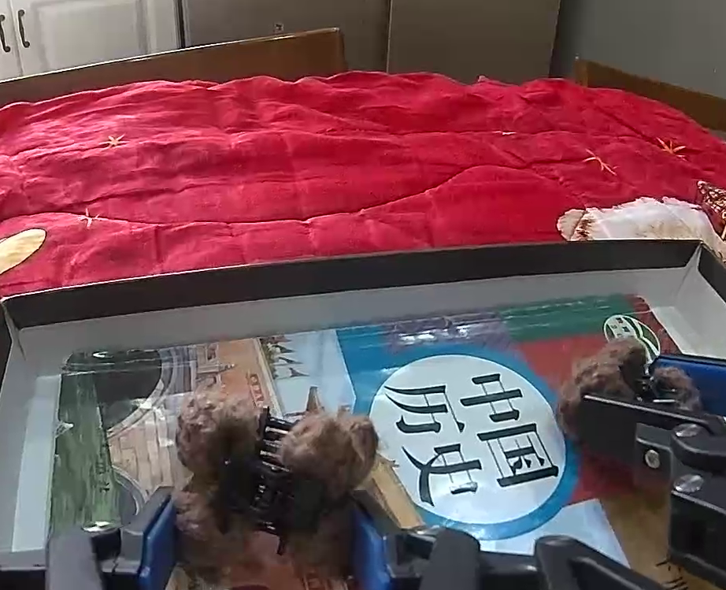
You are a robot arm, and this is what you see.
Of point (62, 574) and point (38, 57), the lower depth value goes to point (62, 574).
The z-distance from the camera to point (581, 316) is 25 centimeters.
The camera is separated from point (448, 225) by 32 centimeters.
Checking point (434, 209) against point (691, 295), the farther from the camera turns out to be point (434, 209).
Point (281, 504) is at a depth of 13 centimeters.
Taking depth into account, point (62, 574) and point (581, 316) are 23 centimeters apart.
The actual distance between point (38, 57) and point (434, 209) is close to 150 centimeters.
